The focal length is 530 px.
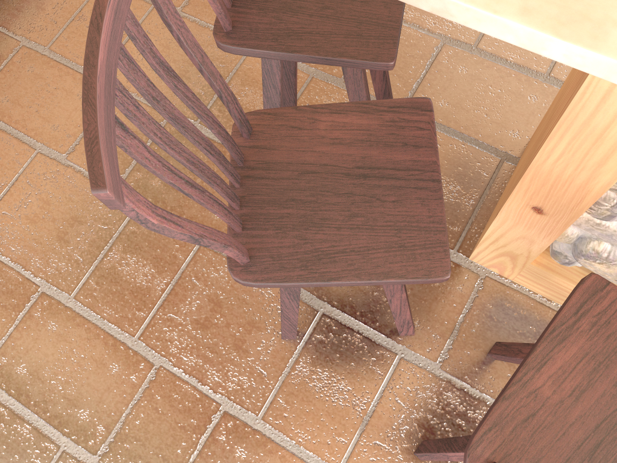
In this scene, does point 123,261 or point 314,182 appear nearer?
point 314,182

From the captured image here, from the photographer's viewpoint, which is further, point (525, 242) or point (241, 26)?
point (525, 242)

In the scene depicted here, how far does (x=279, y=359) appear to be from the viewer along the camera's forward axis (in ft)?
5.91

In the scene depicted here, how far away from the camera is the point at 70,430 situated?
1.79m

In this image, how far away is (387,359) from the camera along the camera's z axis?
5.81 feet

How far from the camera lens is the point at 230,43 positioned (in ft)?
3.95

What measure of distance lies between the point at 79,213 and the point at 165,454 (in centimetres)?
95

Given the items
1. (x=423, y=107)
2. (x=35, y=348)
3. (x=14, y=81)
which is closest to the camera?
(x=423, y=107)

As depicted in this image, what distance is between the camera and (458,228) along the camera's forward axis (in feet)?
6.23

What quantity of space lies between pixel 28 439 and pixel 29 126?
1.23 metres

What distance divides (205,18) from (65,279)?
4.07 feet

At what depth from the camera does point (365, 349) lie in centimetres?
179

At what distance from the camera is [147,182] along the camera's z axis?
208cm

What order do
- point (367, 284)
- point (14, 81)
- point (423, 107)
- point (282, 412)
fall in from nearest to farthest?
point (367, 284) < point (423, 107) < point (282, 412) < point (14, 81)

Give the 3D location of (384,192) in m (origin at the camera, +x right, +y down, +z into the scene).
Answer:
(0.15, -0.08, 1.05)

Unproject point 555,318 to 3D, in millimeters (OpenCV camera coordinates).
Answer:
(435, 152, 940)

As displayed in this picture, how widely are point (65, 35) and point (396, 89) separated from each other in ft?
4.85

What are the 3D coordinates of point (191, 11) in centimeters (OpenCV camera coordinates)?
(-51, -96, 234)

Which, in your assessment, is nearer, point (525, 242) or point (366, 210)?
point (366, 210)

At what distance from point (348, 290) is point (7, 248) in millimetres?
1307

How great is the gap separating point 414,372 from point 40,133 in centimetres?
175

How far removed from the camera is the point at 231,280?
191 cm

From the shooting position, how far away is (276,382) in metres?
1.78
